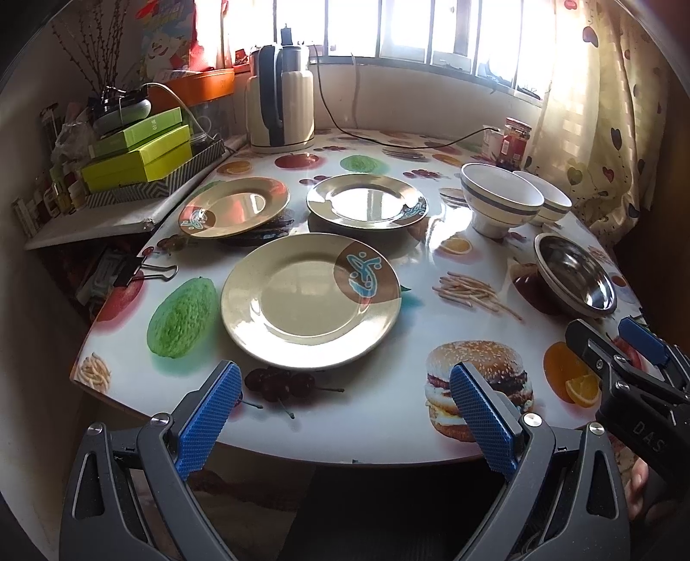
From the electric kettle near (291, 108) to the large plate near (307, 300) it is 42.4 cm.
As for the printed green fruit near (185, 314) and the smaller bowl near (569, 260), the farther away is the smaller bowl.
Measured across, the large plate near (307, 300) comes to 14.5 cm.
Between the electric kettle near (291, 108) and the large plate near (307, 300), the one closer to the camera is the large plate.
